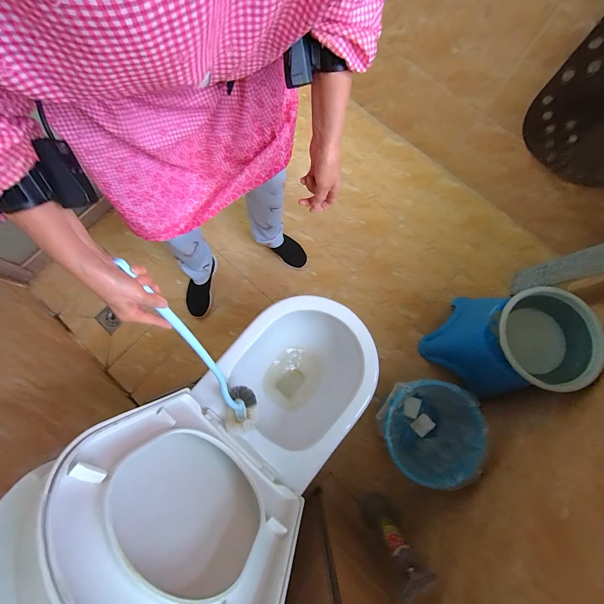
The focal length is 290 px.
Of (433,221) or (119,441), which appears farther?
(433,221)

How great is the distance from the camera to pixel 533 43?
80.4 cm

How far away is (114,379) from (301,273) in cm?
80.6

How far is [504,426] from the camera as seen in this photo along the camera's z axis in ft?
3.000

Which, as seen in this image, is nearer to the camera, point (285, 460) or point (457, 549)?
point (285, 460)

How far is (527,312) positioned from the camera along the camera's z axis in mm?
851

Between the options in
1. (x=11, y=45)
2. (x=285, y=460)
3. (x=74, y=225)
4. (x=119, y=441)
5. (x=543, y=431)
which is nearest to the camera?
(x=11, y=45)

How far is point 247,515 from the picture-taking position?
502 mm

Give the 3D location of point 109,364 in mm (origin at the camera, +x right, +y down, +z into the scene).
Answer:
(-729, 239, 1091)

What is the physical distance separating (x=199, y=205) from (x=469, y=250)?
1142 millimetres

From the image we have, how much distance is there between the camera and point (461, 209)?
1.295 metres

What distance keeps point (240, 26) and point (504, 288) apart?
4.427ft

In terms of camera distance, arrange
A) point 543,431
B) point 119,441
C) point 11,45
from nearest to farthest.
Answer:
point 11,45, point 119,441, point 543,431

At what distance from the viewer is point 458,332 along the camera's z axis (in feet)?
3.697

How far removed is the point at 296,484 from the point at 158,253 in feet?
3.323

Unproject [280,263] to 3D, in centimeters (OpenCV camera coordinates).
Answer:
(-8.7, -15.5, 118.1)

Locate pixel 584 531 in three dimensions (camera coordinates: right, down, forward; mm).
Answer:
(533, 434, 548)

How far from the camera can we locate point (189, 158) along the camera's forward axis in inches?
23.99

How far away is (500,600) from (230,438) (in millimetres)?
625

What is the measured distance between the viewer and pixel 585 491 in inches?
23.87

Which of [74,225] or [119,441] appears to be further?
[119,441]

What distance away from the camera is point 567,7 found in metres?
0.725

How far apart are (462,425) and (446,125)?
42.81 inches
